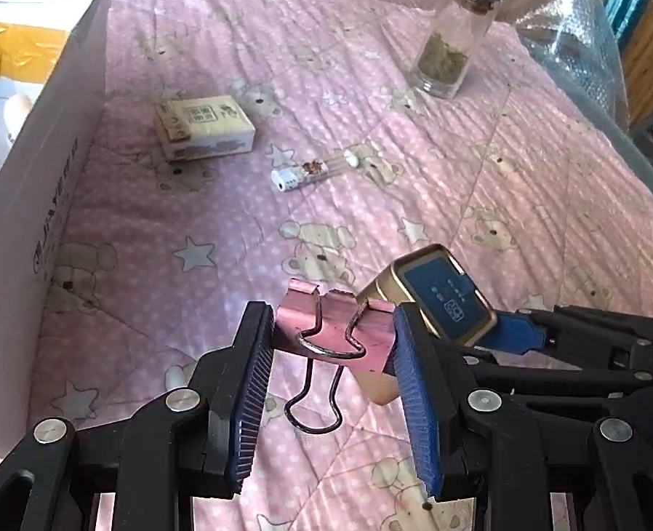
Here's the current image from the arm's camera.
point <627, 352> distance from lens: 15.6cm
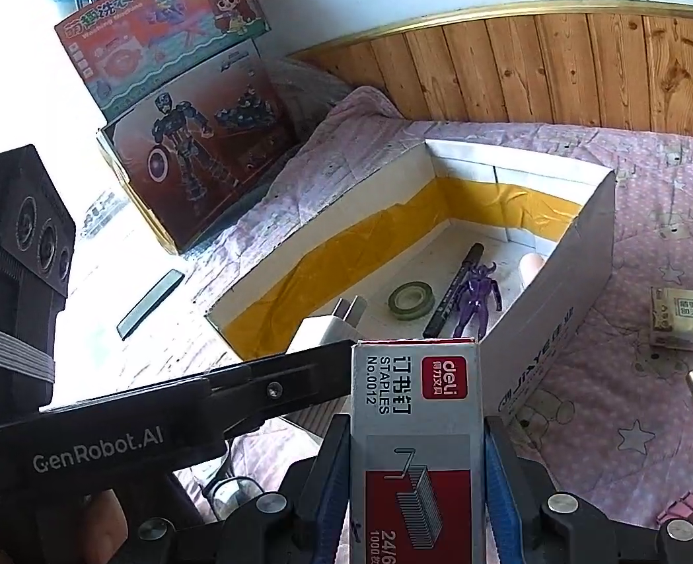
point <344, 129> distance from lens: 86.2cm
